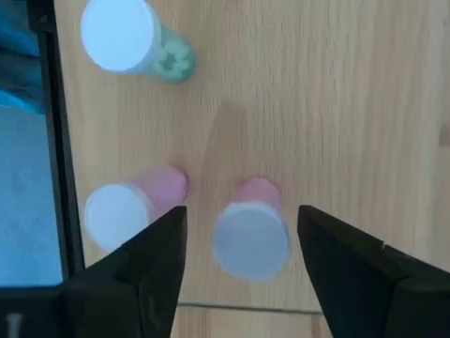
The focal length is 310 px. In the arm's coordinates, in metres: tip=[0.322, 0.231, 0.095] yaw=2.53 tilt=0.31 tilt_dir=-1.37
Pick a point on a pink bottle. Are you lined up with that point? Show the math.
Pink bottle: at (249, 230)
Going straight down, the gripper lands at: (249, 220)
Gap right in the image: about 0.001 m
Gap up in the image: about 0.000 m
Image right, in the arm's axes = (cos(yaw), sin(yaw)) = (cos(2.53), sin(2.53)) = (-0.819, 0.574)
Image up, in the arm's axes = (-sin(yaw), cos(yaw)) = (-0.574, -0.819)
Move = gap right * image right + gap up * image up = 0.001 * (-0.819, 0.574) + 0.000 * (-0.574, -0.819) = (-0.001, 0.001) m
Goal = tip + move = (0.322, 0.231) + (-0.001, 0.001) = (0.321, 0.232) m
Distance to move = sqrt((-0.001)^2 + 0.001^2) = 0.001 m
Lined up (within 0.02 m)? 0.001 < 0.02, so yes
